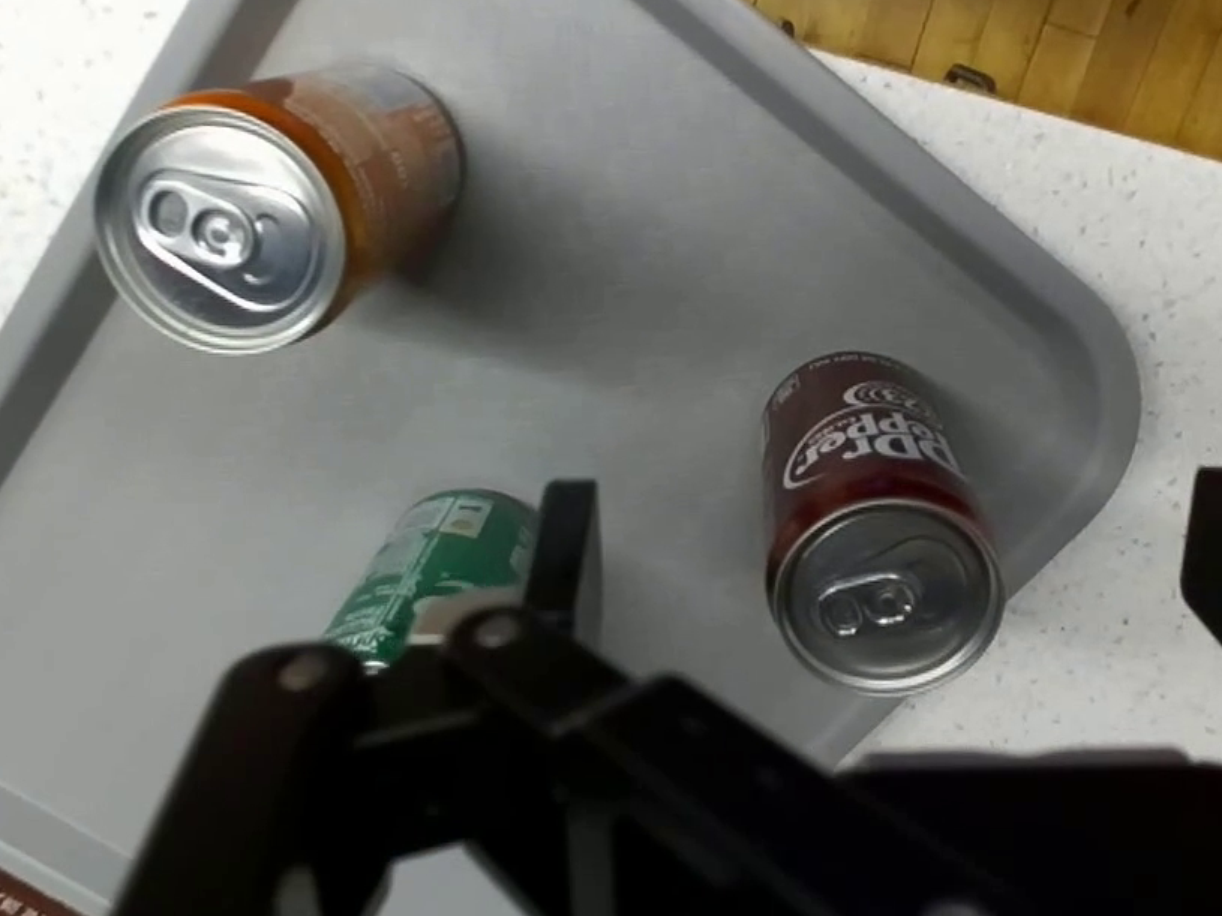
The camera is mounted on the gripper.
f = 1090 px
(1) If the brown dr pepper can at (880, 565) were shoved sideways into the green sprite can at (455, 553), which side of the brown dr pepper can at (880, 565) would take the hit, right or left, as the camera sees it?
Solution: left
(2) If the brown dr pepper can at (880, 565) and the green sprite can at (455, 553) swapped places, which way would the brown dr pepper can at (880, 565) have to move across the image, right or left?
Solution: left
